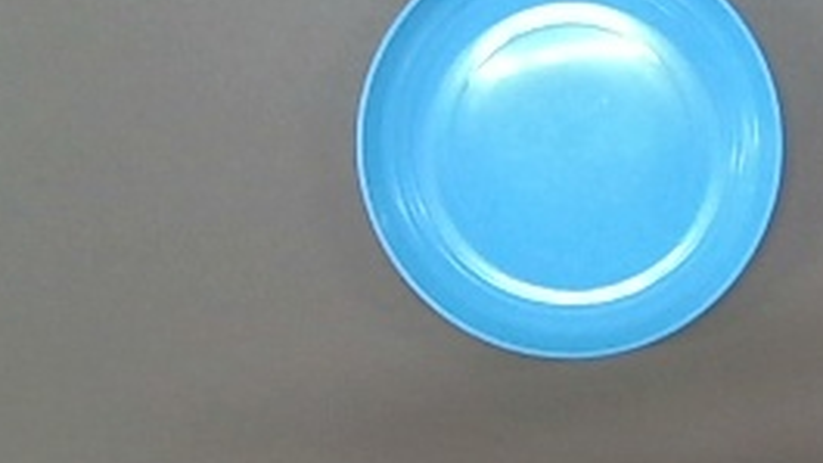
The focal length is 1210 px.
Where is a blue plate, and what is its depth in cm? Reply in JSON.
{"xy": [408, 240], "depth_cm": 57.2}
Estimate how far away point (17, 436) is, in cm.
60.8
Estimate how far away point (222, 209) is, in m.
0.59
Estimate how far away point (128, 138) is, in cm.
58.5
